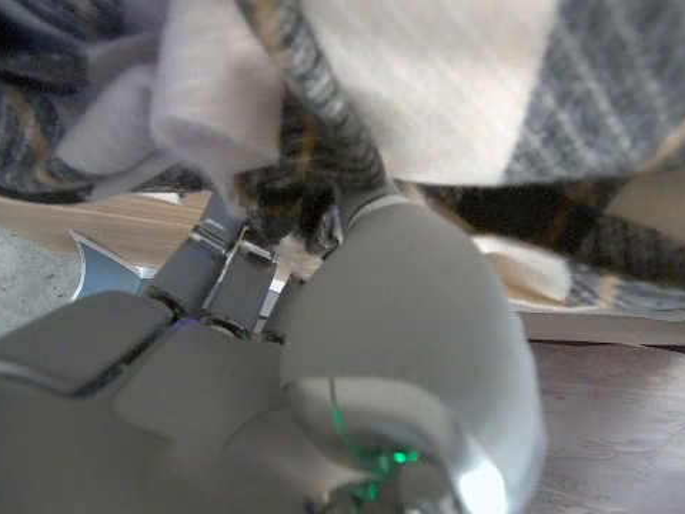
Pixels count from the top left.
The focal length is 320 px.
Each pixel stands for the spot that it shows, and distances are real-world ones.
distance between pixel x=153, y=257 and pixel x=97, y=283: 7.4 centimetres
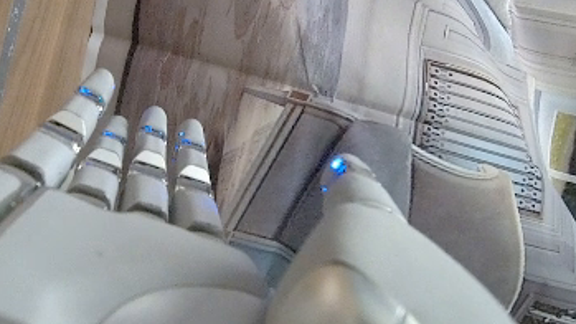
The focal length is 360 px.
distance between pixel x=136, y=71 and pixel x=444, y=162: 38.1 centimetres
